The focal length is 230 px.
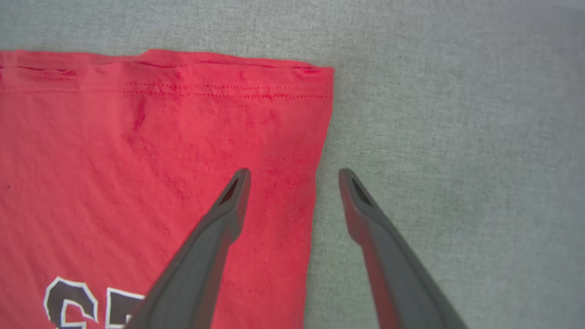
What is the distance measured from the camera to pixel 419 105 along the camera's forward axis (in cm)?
13.9

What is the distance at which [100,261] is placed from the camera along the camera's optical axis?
0.491ft

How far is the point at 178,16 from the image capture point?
0.466ft

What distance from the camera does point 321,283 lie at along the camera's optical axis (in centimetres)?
14.9

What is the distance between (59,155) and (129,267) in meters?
0.09

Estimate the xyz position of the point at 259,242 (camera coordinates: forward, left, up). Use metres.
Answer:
(0.146, 0.021, -0.053)

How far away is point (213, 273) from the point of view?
6.5 cm

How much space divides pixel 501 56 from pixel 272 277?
21.0cm

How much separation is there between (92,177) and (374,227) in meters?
0.18

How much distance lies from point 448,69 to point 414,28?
1.35 inches

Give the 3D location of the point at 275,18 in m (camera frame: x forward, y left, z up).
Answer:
(0.142, 0.010, 0.092)

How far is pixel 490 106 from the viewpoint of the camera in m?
0.14

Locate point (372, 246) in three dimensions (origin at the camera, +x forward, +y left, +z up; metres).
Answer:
(0.072, -0.026, -0.028)

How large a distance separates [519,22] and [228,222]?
21.8 cm

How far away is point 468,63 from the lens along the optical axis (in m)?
0.14

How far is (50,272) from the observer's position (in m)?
0.15

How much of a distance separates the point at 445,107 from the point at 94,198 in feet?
0.78

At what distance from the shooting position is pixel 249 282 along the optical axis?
0.489 feet
